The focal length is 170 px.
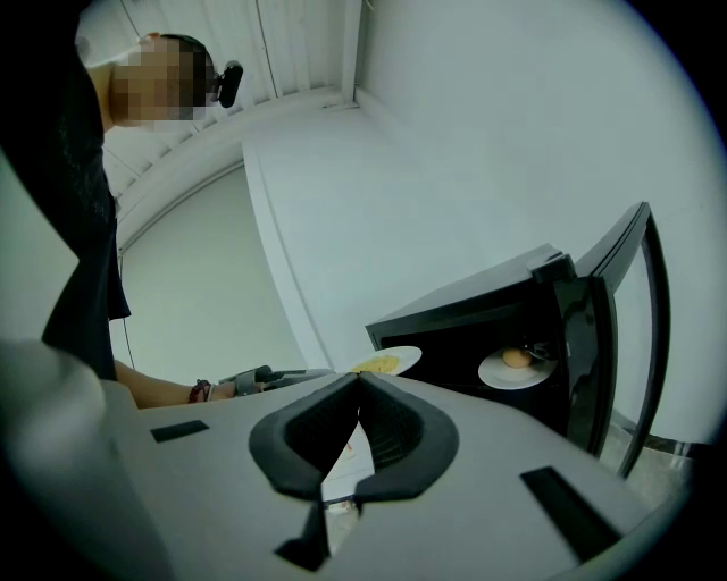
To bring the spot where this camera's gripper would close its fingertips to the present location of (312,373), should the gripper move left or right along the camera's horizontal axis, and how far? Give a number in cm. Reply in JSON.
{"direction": "left", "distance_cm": 6.6}

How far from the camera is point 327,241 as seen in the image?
0.86 metres

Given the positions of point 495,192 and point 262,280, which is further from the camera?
point 262,280

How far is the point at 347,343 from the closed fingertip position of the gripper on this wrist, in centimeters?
72.8

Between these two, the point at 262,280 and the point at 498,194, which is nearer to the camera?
the point at 498,194

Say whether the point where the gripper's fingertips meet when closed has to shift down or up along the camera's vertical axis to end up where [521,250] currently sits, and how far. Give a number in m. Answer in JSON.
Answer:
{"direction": "up", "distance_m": 0.221}

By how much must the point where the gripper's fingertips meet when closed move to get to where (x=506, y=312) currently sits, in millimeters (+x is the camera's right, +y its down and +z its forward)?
(163, -26, 50)

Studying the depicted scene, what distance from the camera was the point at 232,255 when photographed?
0.95 metres

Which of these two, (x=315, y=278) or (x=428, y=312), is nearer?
(x=428, y=312)

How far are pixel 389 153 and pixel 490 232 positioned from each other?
82.0cm

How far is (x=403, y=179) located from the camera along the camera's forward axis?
0.95m

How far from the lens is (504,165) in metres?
0.49

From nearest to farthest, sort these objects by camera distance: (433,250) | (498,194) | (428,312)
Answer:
(428,312) → (498,194) → (433,250)

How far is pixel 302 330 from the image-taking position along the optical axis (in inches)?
30.54

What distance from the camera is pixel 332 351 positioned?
0.79 metres

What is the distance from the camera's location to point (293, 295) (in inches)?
31.32

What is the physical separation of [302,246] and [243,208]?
2.155ft

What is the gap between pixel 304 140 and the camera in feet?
3.13

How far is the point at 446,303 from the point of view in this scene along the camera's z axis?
22.4cm

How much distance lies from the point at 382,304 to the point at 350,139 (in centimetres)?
115.7

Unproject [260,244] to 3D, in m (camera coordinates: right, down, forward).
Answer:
(-0.658, -0.277, 0.976)

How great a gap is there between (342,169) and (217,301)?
45.44 inches

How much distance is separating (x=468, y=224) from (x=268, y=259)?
1074 mm

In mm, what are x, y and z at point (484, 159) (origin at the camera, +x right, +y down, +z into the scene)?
(530, -570, 559)

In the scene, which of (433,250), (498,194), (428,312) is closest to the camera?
(428,312)

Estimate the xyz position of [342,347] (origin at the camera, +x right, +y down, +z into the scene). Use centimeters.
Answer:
(-10.5, 28.6, 79.3)

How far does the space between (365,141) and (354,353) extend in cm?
135.9
